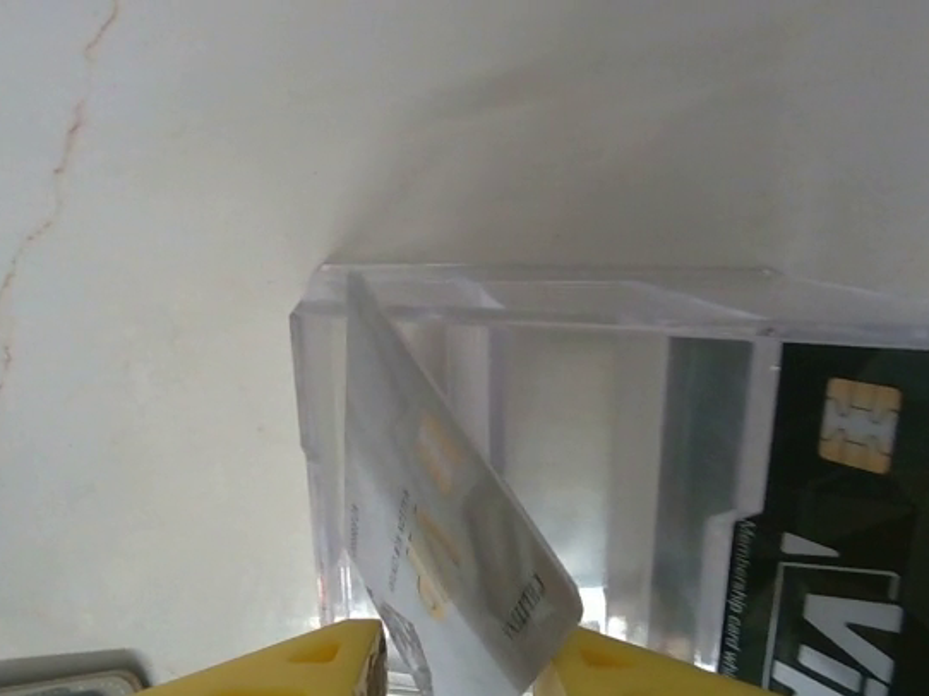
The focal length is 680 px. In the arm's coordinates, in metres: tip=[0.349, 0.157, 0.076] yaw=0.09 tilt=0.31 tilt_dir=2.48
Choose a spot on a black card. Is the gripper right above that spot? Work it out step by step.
Black card: at (866, 564)
Spot straight below the gripper: (460, 652)
Error right in the image ≈ 0.050 m
Error up in the image ≈ 0.018 m
Image right, in the arm's axes = (cos(yaw), sin(yaw)) = (cos(0.09), sin(0.09)) = (0.996, 0.090)
Image up, in the arm's axes = (-sin(yaw), cos(yaw)) = (-0.090, 0.996)
Move = error right * image right + error up * image up = 0.050 * (0.996, 0.090) + 0.018 * (-0.090, 0.996) = (0.048, 0.022) m
Target = tip + move = (0.349, 0.157) + (0.048, 0.022) = (0.397, 0.179) m
Length of the move = sqrt(0.048^2 + 0.022^2) = 0.053 m
Lined up (within 0.02 m)? 0.053 >= 0.02, so no
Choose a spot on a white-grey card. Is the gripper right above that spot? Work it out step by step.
White-grey card: at (437, 513)
Spot straight below the gripper: (460, 652)
Error right in the image ≈ -0.004 m
Error up in the image ≈ 0.018 m
Image right, in the arm's axes = (cos(yaw), sin(yaw)) = (cos(0.09), sin(0.09)) = (0.996, 0.090)
Image up, in the arm's axes = (-sin(yaw), cos(yaw)) = (-0.090, 0.996)
Move = error right * image right + error up * image up = -0.004 * (0.996, 0.090) + 0.018 * (-0.090, 0.996) = (-0.006, 0.018) m
Target = tip + move = (0.349, 0.157) + (-0.006, 0.018) = (0.343, 0.175) m
Length of the move = sqrt((-0.006)^2 + 0.018^2) = 0.019 m
Lined up (within 0.02 m)? 0.019 < 0.02, so yes
